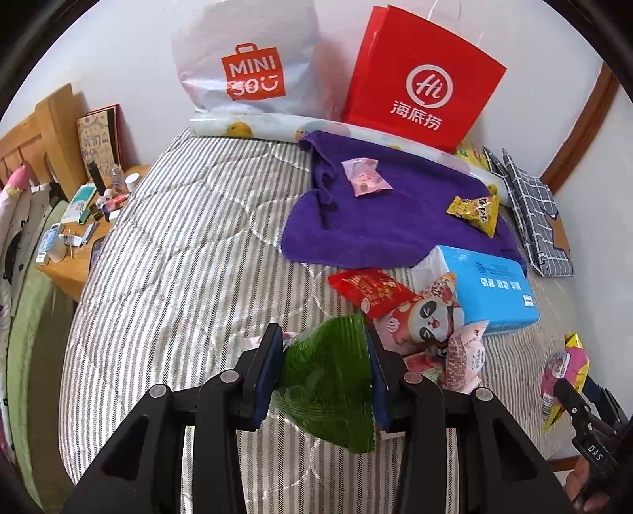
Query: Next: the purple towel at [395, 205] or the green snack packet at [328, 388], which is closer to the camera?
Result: green snack packet
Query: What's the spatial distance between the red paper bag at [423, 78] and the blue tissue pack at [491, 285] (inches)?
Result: 13.4
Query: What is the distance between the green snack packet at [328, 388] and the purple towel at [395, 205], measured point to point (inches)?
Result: 11.1
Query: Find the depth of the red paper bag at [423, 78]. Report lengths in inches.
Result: 11.1
